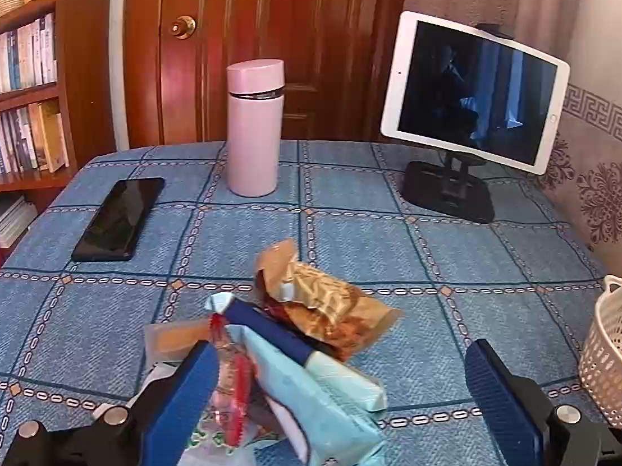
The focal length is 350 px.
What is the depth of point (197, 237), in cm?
33.8
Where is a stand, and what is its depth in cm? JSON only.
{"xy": [447, 191], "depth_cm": 44.7}
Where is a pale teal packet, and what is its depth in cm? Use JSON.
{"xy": [337, 401], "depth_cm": 16.2}
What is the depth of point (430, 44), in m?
0.354
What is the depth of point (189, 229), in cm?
34.7
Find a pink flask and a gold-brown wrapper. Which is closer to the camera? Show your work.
Pink flask: at (253, 125), depth ≈ 35.8 cm
Gold-brown wrapper: at (332, 311), depth ≈ 20.5 cm
Compare the depths: 20.5 < 35.8
Closer to the camera: gold-brown wrapper
